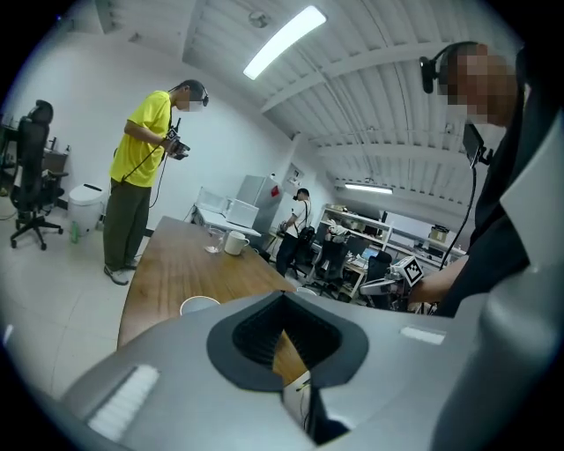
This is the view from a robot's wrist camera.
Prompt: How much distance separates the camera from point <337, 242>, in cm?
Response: 198.0 cm

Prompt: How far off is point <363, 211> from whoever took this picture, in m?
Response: 4.340 m

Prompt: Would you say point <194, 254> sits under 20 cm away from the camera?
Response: no

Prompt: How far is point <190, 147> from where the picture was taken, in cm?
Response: 158.0 cm

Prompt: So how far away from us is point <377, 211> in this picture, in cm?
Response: 385.3 cm

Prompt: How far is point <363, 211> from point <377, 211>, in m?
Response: 0.544 m

